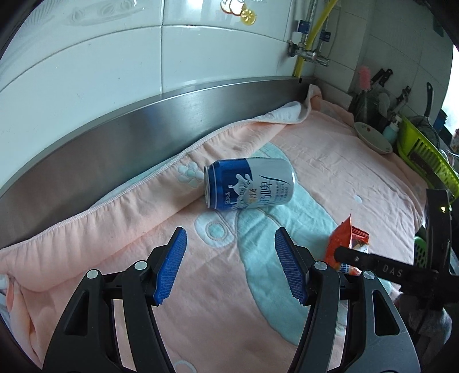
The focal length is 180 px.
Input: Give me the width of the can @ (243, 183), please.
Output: 61 millimetres
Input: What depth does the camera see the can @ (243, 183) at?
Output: 198 millimetres
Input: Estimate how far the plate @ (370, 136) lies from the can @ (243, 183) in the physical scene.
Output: 617 millimetres
